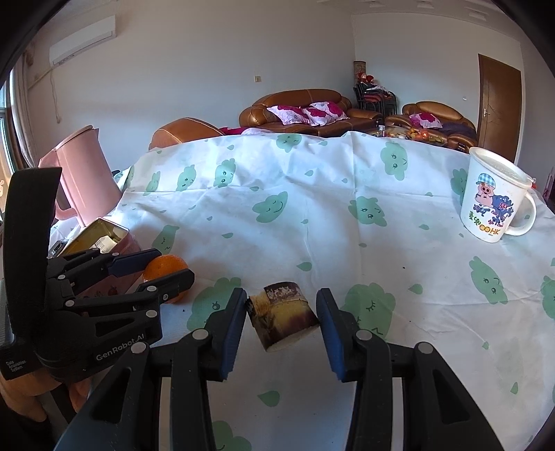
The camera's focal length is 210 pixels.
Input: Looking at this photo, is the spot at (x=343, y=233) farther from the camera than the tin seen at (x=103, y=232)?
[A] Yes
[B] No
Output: B
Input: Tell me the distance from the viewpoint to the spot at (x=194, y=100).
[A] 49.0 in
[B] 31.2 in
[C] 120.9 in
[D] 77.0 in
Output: D
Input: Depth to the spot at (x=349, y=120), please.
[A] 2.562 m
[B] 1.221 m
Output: A
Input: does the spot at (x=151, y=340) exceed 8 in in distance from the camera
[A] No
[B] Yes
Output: A
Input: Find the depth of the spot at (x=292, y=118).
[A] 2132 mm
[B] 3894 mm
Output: A
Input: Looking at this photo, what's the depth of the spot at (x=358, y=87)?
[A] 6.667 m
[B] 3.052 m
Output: B
